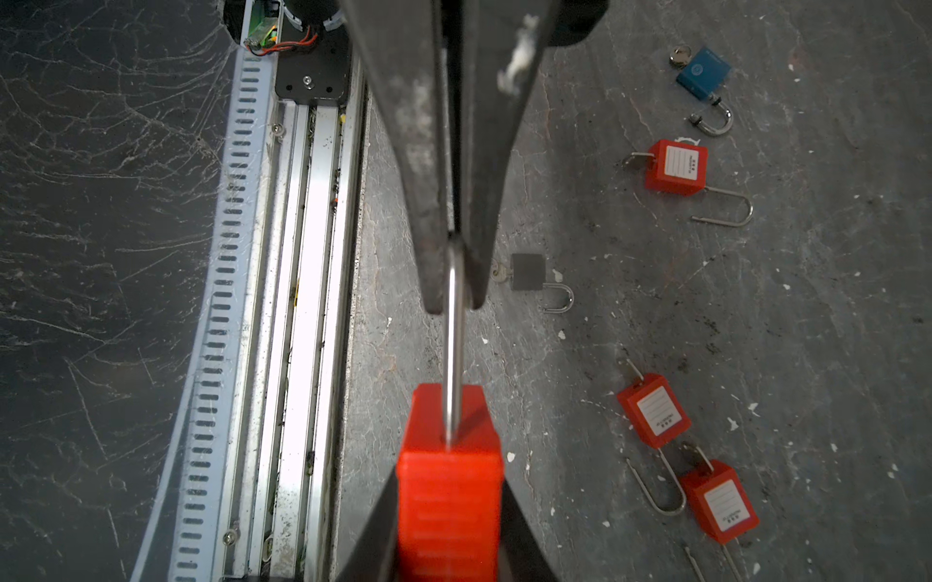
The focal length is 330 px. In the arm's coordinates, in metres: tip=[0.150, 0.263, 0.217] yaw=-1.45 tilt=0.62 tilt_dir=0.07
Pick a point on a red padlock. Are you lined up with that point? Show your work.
Red padlock: pixel (447, 428)
Where the gripper would land if lowered straight down: (441, 478)
Gap right in the image ~ 0.000 m
Gap up in the image ~ 0.020 m
Image right, in the arm's axes = (cos(yaw), sin(yaw)) = (cos(-1.45), sin(-1.45)) = (0.121, -0.993)
Image up, in the arm's axes = (-sin(yaw), cos(yaw)) = (0.993, 0.121)
Move = gap right * image right + gap up * image up = 0.000 * (0.121, -0.993) + 0.020 * (0.993, 0.121) = (0.020, 0.002) m
Goal = tip + move = (0.150, 0.263) + (0.020, 0.002) = (0.170, 0.265) m
Distance to move = sqrt(0.020**2 + 0.002**2) = 0.02010 m
Lined up (within 0.02 m)? 0.02010 >= 0.02, so no
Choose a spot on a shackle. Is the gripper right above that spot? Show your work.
Shackle: pixel (455, 347)
Where the gripper would land if lowered straight down: (441, 478)
Gap right in the image ~ 0.002 m
Gap up in the image ~ 0.035 m
Image right, in the arm's axes = (cos(yaw), sin(yaw)) = (cos(-1.45), sin(-1.45)) = (0.121, -0.993)
Image up, in the arm's axes = (-sin(yaw), cos(yaw)) = (0.993, 0.121)
Move = gap right * image right + gap up * image up = 0.002 * (0.121, -0.993) + 0.035 * (0.993, 0.121) = (0.035, 0.002) m
Goal = tip + move = (0.150, 0.263) + (0.035, 0.002) = (0.185, 0.265) m
Distance to move = sqrt(0.035**2 + 0.002**2) = 0.035 m
Lined up (within 0.02 m)? 0.035 >= 0.02, so no
